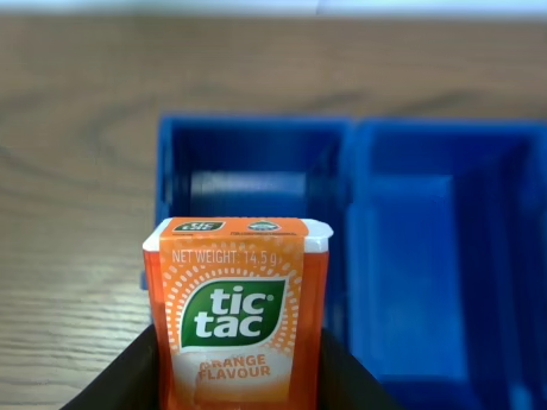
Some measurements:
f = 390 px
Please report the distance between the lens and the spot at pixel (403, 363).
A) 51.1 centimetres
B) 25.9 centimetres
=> B)
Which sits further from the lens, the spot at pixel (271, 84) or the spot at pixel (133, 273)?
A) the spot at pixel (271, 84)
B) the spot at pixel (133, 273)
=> A)
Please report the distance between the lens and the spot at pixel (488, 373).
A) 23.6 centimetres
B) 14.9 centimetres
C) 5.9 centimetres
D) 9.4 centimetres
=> A)
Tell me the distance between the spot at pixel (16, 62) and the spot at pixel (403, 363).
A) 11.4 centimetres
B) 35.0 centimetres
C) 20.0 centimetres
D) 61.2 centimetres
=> B)
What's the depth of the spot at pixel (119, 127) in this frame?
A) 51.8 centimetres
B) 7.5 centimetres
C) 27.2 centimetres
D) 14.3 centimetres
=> C)
